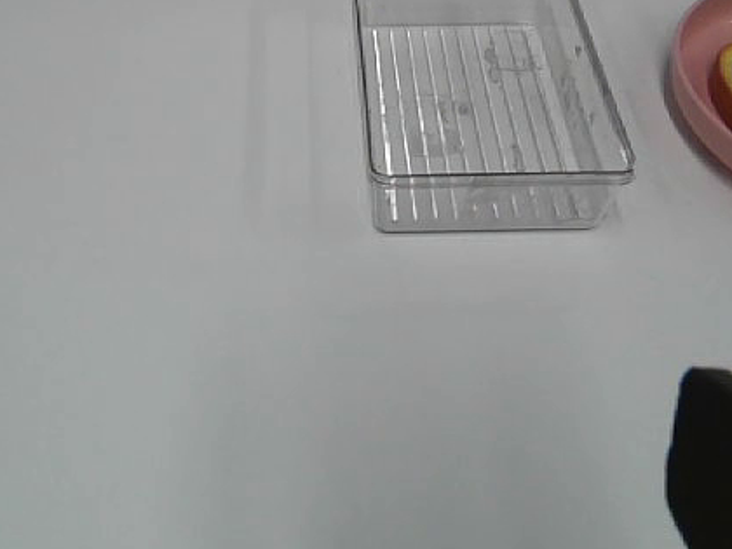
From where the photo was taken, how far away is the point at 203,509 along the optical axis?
1.207 ft

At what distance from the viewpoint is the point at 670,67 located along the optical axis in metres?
0.549

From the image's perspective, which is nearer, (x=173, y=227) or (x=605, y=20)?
(x=173, y=227)

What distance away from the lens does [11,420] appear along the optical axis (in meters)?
0.385

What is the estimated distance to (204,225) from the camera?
1.494 feet

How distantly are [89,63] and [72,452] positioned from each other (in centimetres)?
25.9

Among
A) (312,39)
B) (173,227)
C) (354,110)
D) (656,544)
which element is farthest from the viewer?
(312,39)

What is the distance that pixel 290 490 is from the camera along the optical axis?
374 millimetres

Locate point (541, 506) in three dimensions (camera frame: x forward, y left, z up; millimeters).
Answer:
(377, -73, -97)

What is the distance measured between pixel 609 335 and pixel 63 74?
35.3 cm

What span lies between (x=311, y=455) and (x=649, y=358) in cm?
16.9

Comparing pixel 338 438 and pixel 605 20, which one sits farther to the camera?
pixel 605 20

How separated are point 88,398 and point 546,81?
0.329 meters

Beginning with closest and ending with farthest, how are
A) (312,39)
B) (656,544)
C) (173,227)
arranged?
(656,544)
(173,227)
(312,39)

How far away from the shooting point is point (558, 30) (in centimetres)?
52.4

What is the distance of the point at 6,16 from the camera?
547 millimetres

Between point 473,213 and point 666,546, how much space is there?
0.178 metres

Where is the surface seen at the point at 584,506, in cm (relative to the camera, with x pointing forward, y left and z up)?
(37.9, -9.2, -9.7)

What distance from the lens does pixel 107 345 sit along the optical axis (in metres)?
0.410

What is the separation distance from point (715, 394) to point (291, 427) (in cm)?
29.3

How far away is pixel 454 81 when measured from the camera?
0.532m

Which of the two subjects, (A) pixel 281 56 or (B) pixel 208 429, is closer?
(B) pixel 208 429

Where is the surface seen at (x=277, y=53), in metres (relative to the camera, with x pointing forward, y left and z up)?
(0.540, 0.056, 0.142)
